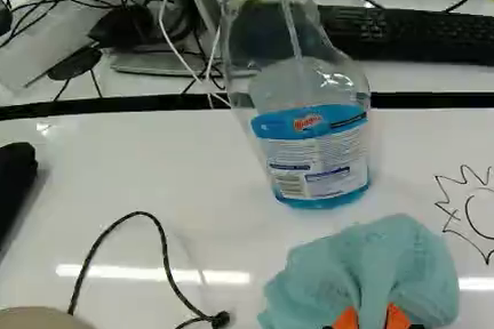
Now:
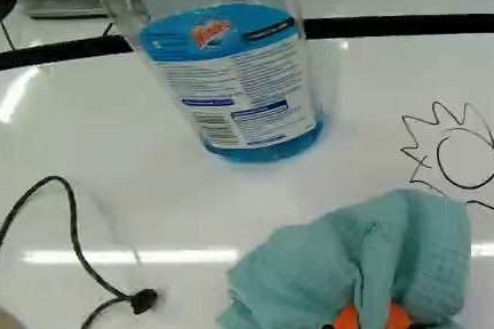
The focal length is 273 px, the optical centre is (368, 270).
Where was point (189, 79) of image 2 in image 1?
[281, 151]
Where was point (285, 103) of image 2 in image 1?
[347, 169]
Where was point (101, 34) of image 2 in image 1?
[182, 91]
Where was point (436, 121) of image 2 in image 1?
[464, 181]
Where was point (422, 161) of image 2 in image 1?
[453, 214]
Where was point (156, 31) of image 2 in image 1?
[265, 119]
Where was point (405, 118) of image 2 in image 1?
[438, 177]
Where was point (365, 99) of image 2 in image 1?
[404, 160]
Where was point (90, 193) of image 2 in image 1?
[174, 228]
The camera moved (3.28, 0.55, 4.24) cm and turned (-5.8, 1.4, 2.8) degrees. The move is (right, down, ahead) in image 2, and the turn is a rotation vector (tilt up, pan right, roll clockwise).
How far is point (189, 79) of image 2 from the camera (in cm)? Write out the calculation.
Same point in image 1: (281, 151)
Lens distortion: small
With the camera's turn undone = (281, 151) rotated by (5.8, -1.4, -2.8) degrees = (262, 120)
Parallax in x = 262 - 189 = 73 px
Pixels from centre = 262 - 368 = -106 px
Depth = (focal length × move right - pixels from centre × move ahead) / parallax = (273 × 3.28 - (-106) × 4.24) / 73 = (895.44 - (-449.44)) / 73 = 1344.88 / 73 = 18.4 cm
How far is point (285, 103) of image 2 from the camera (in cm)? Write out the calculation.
Same point in image 1: (347, 169)
Lens distortion: small
With the camera's turn undone = (347, 169) rotated by (5.8, -1.4, -2.8) degrees = (333, 137)
Parallax in x = 333 - 285 = 48 px
Pixels from centre = 333 - 368 = -35 px
Depth = (focal length × move right - pixels from centre × move ahead) / parallax = (273 × 3.28 - (-35) × 4.24) / 48 = (895.44 - (-148.4)) / 48 = 1043.84 / 48 = 21.7 cm
